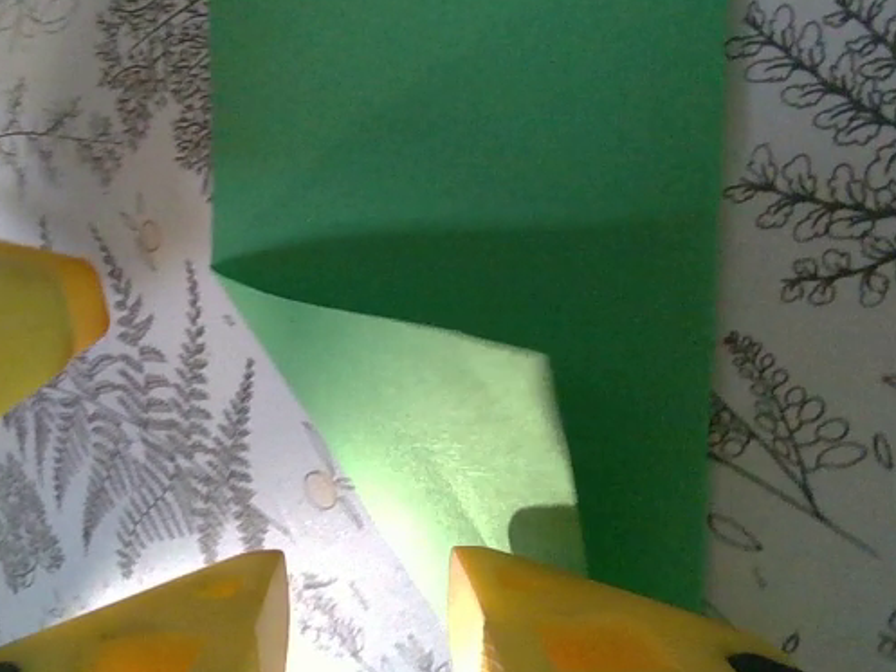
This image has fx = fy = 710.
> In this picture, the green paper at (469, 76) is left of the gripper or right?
right
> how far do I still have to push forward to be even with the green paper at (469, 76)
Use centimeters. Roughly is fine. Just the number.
4
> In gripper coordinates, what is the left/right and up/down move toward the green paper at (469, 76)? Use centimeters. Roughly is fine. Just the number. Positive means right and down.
2, -6
